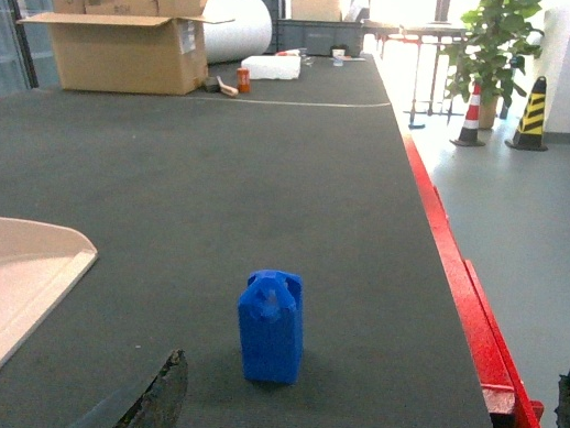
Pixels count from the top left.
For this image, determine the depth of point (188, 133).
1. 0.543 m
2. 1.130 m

2. 1.130 m

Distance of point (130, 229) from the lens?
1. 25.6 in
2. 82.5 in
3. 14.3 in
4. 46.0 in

1. 25.6 in

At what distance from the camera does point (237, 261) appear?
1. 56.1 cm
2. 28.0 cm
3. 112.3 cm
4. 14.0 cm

1. 56.1 cm

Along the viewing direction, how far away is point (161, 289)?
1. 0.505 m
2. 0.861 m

1. 0.505 m

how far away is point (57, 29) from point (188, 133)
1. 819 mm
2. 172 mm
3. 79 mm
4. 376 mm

1. 819 mm

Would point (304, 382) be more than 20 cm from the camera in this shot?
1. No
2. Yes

2. Yes

